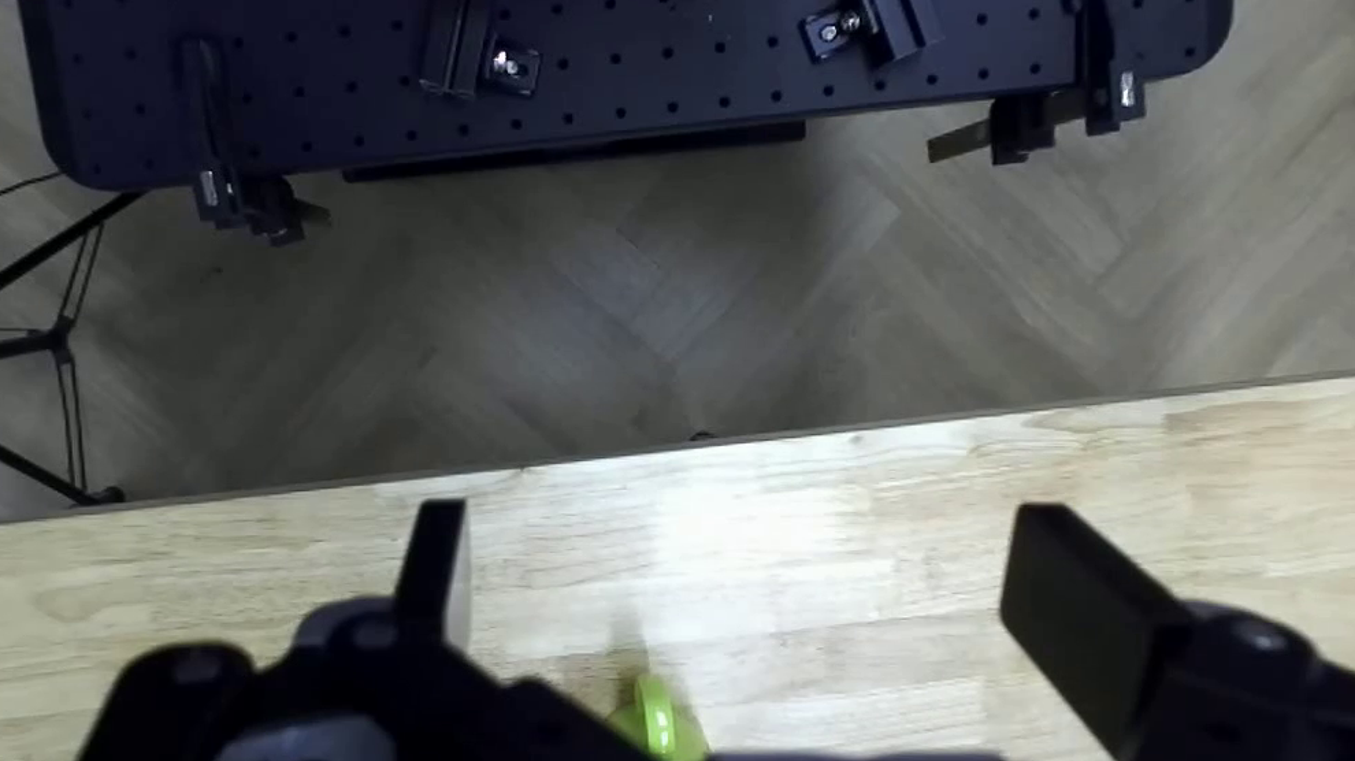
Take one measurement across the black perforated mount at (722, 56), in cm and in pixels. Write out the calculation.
Physical size ≈ 70.1 cm
Endpoints: (29, 56), (1210, 56)
Apparent size = 1210 − 29 = 1181 px
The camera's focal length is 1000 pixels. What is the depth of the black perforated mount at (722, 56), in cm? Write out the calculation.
Depth = focal length × physical size / apparent size = 1000 × 70.1 / 1181 = 59.4 cm
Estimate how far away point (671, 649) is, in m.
0.712
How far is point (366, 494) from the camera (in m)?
0.685
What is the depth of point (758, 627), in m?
0.712
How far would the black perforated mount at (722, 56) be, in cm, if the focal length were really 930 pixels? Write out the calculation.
Depth = focal length × physical size / apparent size = 930 × 70.1 / 1181 = 55.2 cm
